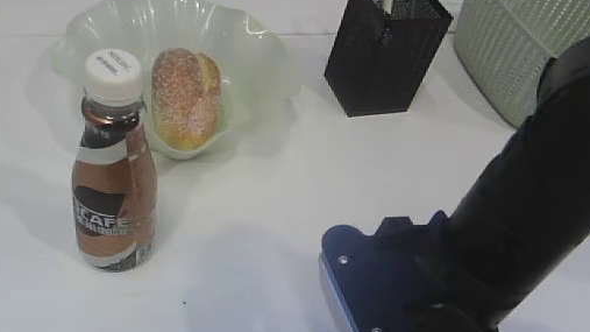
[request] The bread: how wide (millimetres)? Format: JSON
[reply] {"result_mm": 60}
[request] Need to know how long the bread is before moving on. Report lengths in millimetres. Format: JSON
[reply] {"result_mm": 91}
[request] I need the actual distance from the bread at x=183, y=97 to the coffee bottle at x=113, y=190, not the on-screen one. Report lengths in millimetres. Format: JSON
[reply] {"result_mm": 153}
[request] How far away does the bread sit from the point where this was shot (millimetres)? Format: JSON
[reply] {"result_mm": 483}
